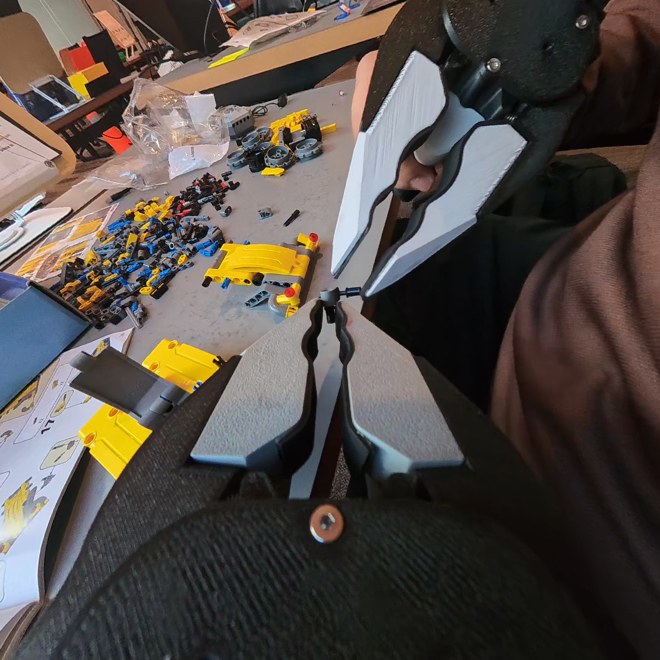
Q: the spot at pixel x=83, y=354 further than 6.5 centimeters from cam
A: Yes
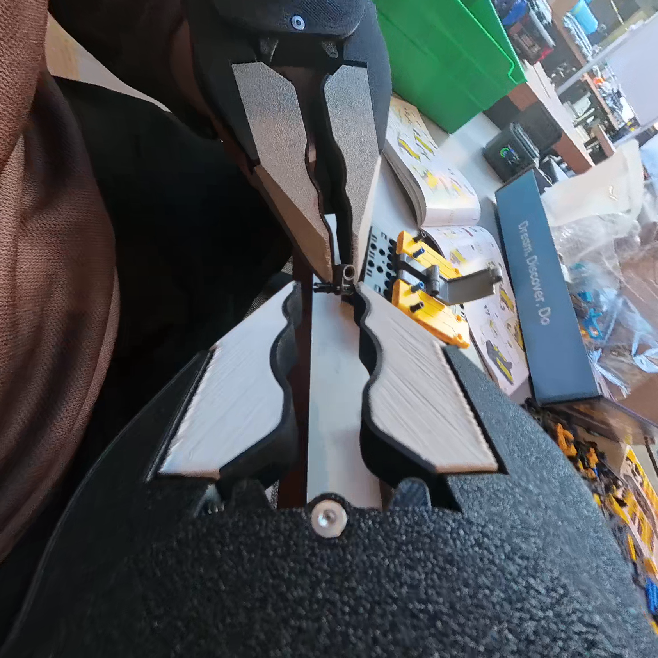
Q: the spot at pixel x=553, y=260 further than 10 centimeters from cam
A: Yes
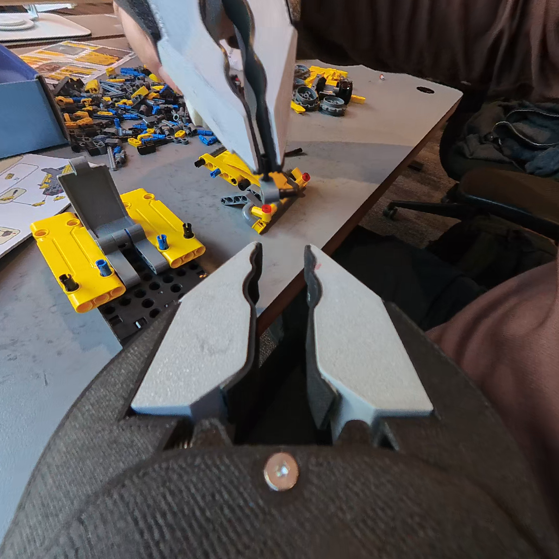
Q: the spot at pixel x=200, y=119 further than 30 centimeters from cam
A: No
